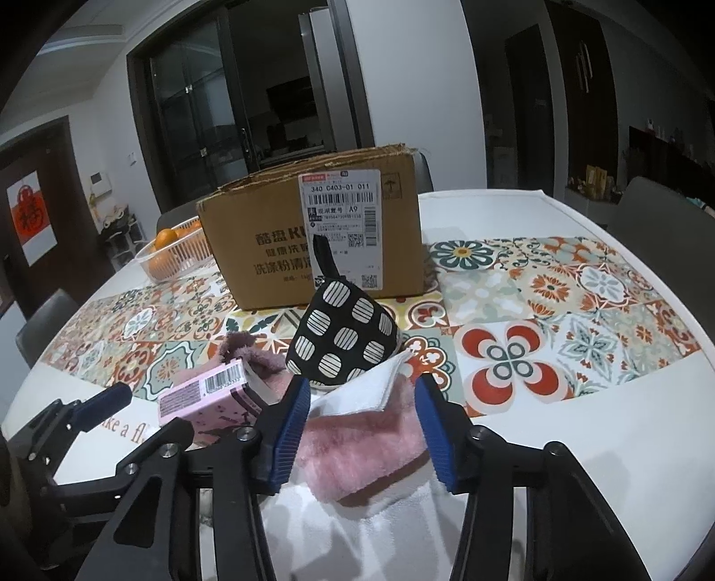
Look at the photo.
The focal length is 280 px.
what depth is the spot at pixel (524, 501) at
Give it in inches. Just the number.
4.5
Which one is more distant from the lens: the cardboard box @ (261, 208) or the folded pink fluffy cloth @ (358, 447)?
cardboard box
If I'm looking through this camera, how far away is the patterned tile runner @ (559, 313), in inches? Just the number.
9.2
